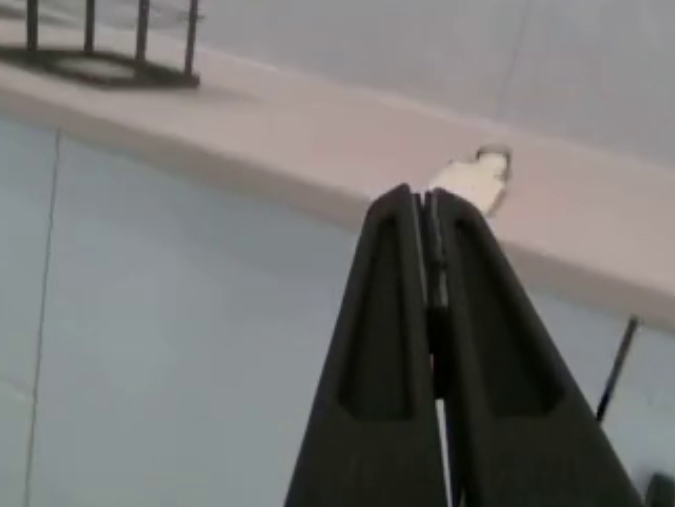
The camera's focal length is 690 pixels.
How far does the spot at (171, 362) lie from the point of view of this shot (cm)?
52.5 cm.
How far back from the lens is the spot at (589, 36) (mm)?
842 mm.
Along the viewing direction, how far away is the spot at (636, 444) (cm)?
38.8 cm.
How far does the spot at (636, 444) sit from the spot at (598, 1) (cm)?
62.8 cm.
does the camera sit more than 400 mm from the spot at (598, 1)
Yes.
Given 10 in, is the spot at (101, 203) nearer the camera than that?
No.
